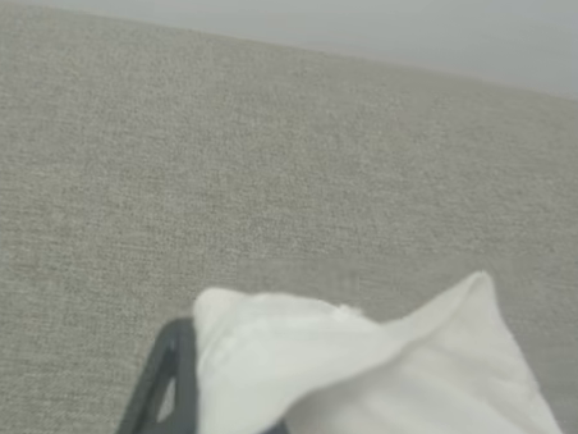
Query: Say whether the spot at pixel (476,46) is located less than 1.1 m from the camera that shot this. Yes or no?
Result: Yes
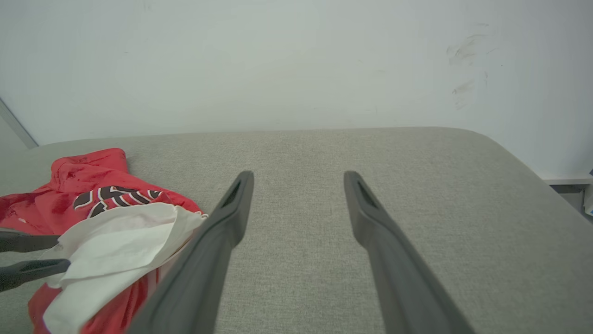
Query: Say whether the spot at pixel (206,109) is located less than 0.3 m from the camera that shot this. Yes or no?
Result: No
